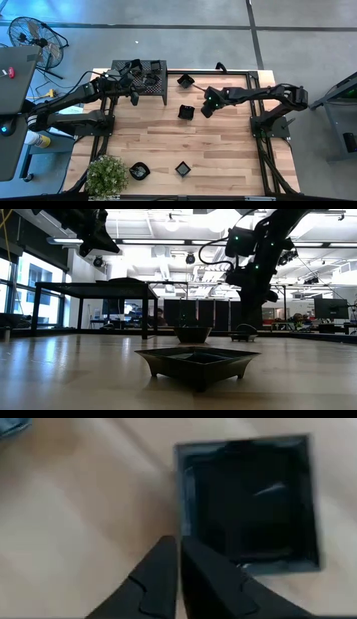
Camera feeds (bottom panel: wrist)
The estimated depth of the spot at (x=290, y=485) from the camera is 156 millimeters.
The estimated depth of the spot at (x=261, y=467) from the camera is 156 millimeters.
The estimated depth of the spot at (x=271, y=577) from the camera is 168 millimeters.
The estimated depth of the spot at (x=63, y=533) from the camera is 165 millimeters.
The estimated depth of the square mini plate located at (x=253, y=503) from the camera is 157 millimeters.
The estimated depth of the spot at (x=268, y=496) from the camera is 157 millimeters.
